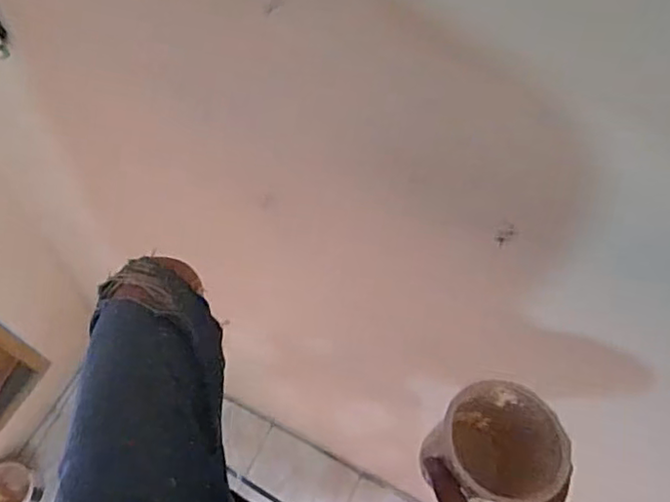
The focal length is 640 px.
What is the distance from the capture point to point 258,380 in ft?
6.54

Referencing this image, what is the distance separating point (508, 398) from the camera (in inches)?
21.03

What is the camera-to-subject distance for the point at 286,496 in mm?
2398

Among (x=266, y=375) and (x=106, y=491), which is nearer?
(x=106, y=491)

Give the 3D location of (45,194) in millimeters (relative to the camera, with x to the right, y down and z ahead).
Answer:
(-800, -158, 1660)

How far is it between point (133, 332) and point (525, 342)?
1.16 m

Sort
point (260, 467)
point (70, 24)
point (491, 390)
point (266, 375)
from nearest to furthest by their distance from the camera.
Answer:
1. point (491, 390)
2. point (70, 24)
3. point (266, 375)
4. point (260, 467)

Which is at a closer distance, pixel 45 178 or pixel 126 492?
pixel 126 492

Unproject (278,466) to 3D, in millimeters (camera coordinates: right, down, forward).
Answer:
(-220, 827, 2424)

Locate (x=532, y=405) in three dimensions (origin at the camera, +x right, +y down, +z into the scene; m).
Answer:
(0.145, 0.116, 0.508)

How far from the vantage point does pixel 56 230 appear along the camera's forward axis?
67.57 inches

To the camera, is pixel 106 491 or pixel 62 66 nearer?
pixel 106 491

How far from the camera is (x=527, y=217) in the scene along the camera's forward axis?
1.42 m

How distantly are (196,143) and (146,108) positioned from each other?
0.529 feet

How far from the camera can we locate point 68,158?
159.1cm

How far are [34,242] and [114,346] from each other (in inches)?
49.99

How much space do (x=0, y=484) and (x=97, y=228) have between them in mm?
1122

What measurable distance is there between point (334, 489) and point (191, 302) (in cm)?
192.1

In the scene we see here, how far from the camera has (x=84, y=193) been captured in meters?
1.66

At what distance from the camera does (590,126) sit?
3.815ft

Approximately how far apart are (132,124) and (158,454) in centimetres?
120.1

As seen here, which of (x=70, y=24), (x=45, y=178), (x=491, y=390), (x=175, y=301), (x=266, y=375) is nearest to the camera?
(x=491, y=390)

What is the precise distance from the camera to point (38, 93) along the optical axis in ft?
4.72
